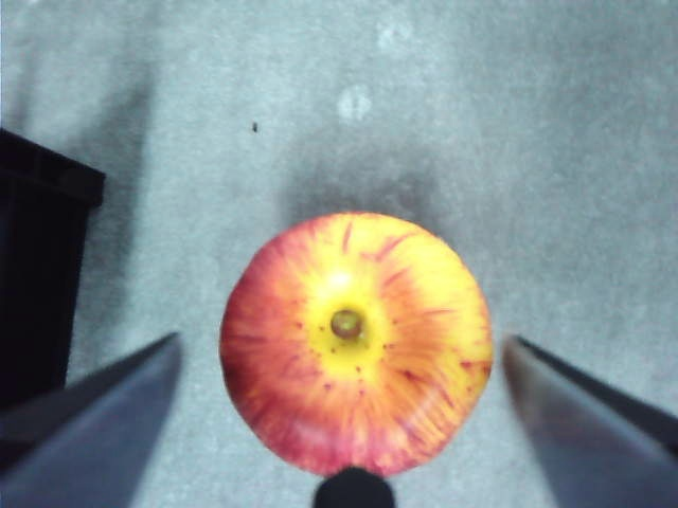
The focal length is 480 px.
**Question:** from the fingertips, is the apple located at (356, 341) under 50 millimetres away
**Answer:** yes

